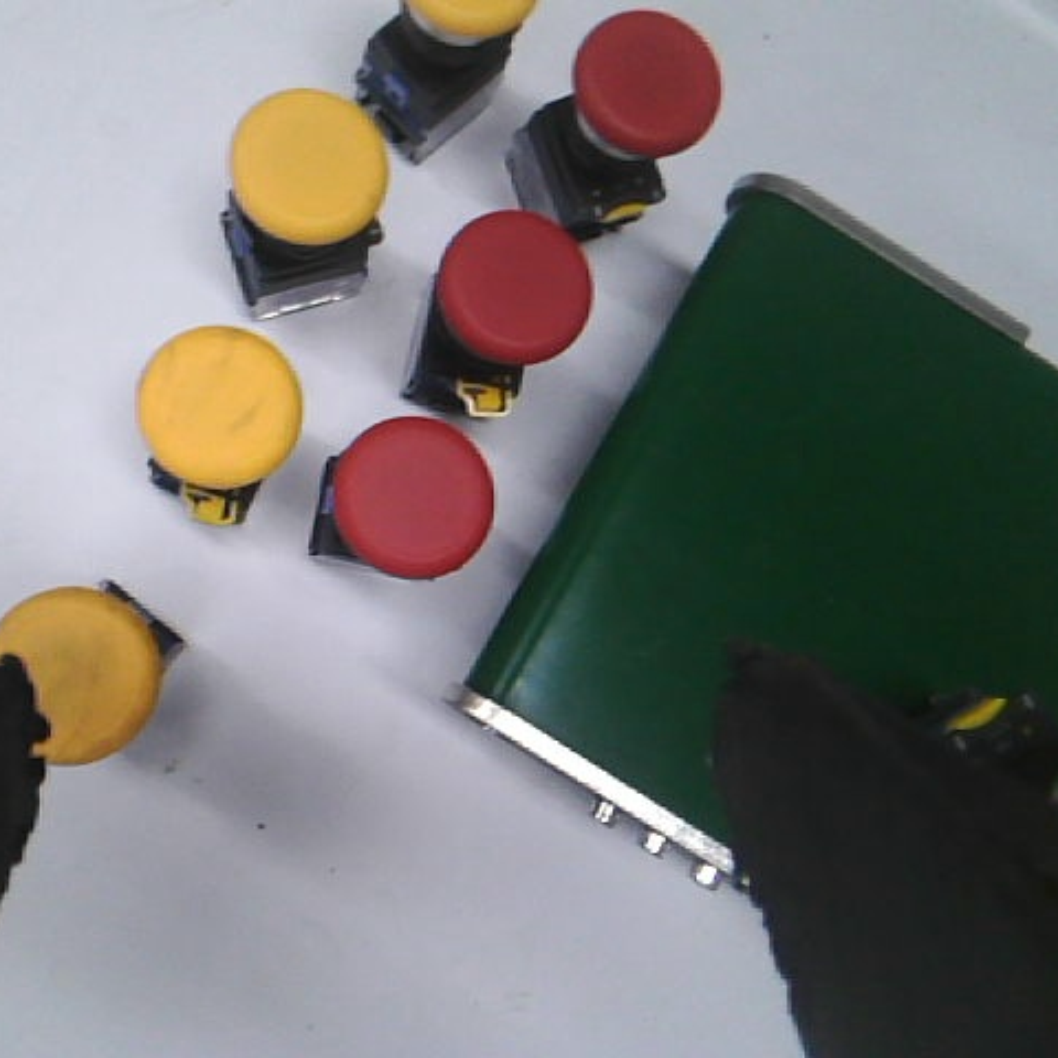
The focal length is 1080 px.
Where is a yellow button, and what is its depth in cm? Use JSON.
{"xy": [76, 671], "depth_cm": 23.3}
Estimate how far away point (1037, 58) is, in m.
0.38
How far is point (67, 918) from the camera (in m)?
0.30
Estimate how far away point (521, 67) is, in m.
0.35
